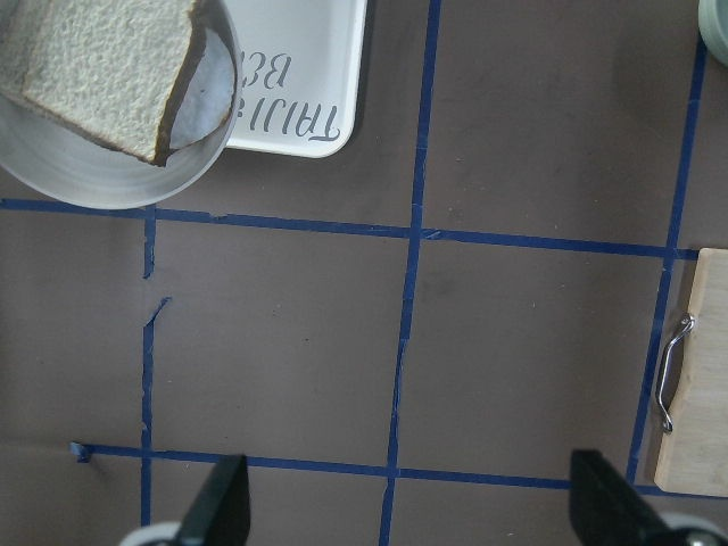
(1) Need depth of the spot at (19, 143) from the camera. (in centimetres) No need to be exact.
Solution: 35 centimetres.
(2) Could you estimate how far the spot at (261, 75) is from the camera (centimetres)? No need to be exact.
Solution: 47 centimetres.
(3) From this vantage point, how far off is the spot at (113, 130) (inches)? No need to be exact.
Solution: 13 inches.
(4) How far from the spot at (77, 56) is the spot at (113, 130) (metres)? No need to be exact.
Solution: 0.05 metres.
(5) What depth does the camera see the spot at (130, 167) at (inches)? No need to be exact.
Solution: 15 inches.
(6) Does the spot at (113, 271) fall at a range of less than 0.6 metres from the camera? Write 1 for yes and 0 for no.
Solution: 1
